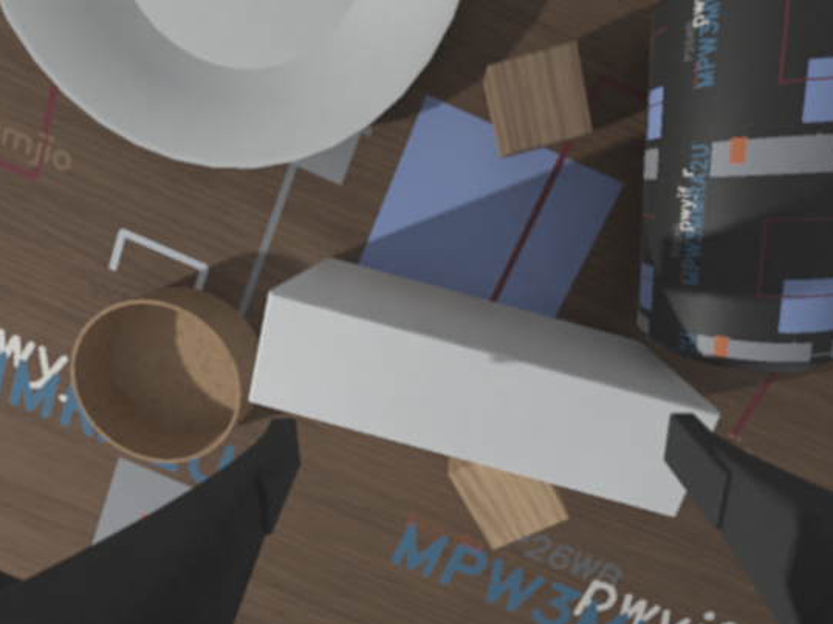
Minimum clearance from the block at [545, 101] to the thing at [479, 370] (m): 0.061 m
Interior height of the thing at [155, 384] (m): 0.022 m
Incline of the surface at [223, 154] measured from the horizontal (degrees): 25°
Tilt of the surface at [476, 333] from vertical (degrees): 0°
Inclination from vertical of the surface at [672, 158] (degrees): 20°
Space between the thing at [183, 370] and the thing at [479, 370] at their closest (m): 0.027 m
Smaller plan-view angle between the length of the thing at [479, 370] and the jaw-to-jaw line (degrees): 16°
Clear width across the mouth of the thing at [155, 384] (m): 0.073 m
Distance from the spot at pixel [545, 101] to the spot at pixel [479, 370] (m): 0.096 m
